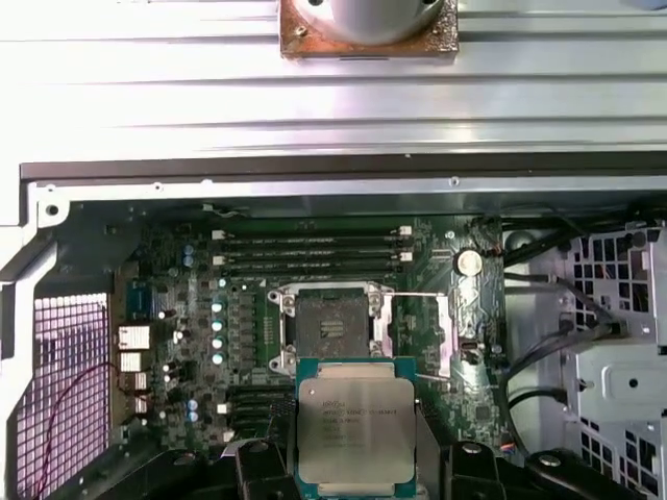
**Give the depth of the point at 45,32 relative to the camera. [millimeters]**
around 366 mm

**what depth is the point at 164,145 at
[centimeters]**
around 36.4 cm

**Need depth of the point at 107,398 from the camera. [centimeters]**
around 29.5 cm

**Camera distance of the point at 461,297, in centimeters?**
around 33.9 cm

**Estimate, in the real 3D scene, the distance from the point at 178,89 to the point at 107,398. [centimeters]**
around 26.2 cm

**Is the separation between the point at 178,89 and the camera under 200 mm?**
nope

